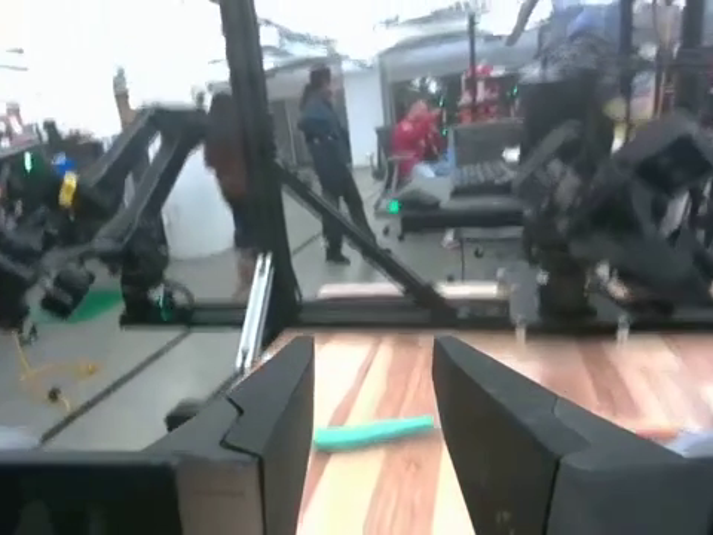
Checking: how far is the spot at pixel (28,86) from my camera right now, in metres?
3.987 metres.

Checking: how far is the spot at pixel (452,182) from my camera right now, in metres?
1.270 metres.

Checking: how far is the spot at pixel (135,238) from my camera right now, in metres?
0.682 metres.

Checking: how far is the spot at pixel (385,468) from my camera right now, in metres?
0.384 metres.

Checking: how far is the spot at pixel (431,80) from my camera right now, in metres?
4.203 metres.

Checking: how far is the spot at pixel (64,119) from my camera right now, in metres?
4.150 metres.

